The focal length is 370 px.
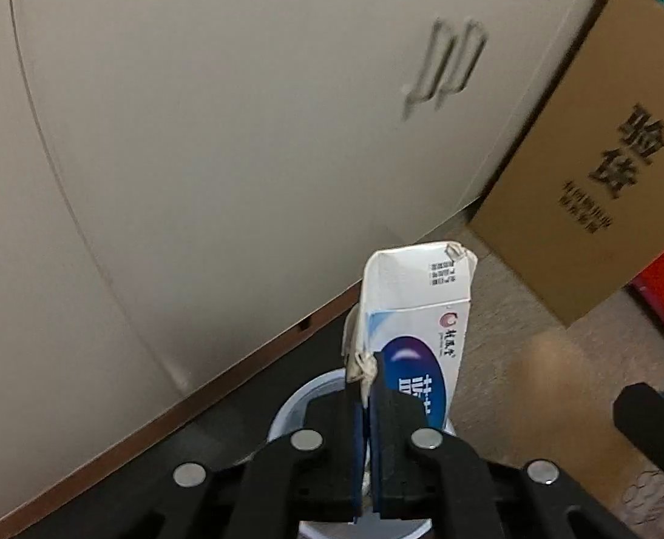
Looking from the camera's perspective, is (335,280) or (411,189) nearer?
(411,189)

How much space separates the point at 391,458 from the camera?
7.4cm

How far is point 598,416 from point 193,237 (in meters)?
1.034

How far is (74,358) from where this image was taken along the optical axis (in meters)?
0.287

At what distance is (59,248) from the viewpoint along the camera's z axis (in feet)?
0.665

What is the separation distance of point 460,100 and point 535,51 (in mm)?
212

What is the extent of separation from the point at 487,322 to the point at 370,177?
1.928 ft

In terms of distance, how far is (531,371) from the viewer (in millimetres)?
805

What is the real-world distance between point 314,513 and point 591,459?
1.002m

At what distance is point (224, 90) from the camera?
21.5 centimetres

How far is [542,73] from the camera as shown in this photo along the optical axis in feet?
1.925

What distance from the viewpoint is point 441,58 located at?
312 millimetres

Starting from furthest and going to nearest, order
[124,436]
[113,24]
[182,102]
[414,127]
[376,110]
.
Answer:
[124,436] > [414,127] > [376,110] > [182,102] > [113,24]

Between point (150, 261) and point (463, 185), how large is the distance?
2.305 feet

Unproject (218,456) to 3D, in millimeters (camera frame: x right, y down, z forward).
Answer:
(-214, 341, 603)

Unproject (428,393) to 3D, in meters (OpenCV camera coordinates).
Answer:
(0.038, 0.050, 0.141)

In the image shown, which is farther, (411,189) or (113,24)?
(411,189)

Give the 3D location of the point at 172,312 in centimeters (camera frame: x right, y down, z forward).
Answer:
(-16.8, 4.5, 36.5)

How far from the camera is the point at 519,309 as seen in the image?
0.907 m

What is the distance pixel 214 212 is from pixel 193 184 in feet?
0.147

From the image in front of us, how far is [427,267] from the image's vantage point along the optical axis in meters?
0.132

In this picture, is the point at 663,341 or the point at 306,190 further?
the point at 663,341

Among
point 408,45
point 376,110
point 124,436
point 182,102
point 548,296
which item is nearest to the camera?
point 182,102
